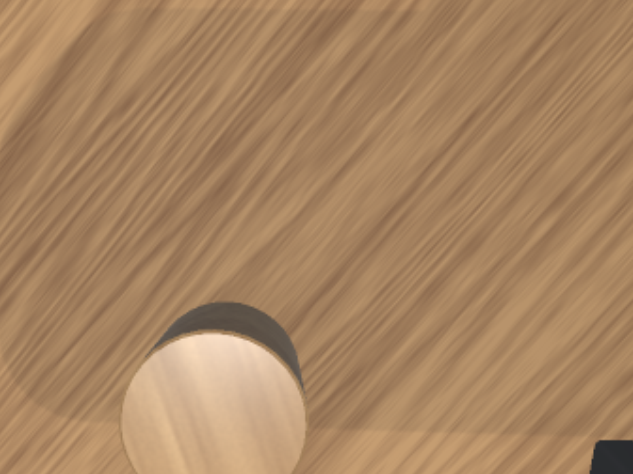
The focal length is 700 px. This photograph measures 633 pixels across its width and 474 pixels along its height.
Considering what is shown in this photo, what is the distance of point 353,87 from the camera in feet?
0.45

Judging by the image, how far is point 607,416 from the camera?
0.469ft

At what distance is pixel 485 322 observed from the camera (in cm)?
14.0

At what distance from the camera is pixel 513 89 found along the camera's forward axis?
139 millimetres

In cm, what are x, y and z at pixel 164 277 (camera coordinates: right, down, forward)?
(-3.0, 0.8, 13.6)

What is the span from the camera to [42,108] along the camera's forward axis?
133mm

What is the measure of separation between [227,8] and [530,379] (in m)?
0.09

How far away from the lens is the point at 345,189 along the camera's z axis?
137 mm

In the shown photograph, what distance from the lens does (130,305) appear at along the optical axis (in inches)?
5.33

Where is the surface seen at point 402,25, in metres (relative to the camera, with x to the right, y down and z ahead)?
(0.016, -0.040, 0.137)

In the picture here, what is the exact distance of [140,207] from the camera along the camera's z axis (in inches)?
5.31
